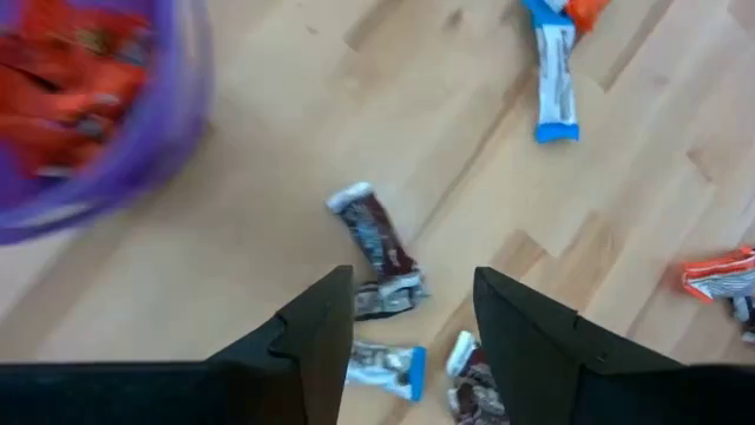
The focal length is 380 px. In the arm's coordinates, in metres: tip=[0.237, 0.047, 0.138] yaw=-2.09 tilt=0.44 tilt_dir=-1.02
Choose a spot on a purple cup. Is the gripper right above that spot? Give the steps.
Purple cup: pixel (43, 208)
Going straight down, the gripper lands at: (348, 253)
Error right in the image ≈ -0.112 m
Error up in the image ≈ 0.022 m
Image right, in the arm's axes = (cos(yaw), sin(yaw)) = (cos(-2.09), sin(-2.09)) = (-0.496, -0.868)
Image up, in the arm's axes = (-sin(yaw), cos(yaw)) = (0.868, -0.496)
Move = error right * image right + error up * image up = -0.112 * (-0.496, -0.868) + 0.022 * (0.868, -0.496) = (0.075, 0.086) m
Target = tip + move = (0.237, 0.047) + (0.075, 0.086) = (0.312, 0.133) m
Distance to move = sqrt(0.075^2 + 0.086^2) = 0.114 m
Lined up (within 0.02 m)? 0.114 >= 0.02, so no
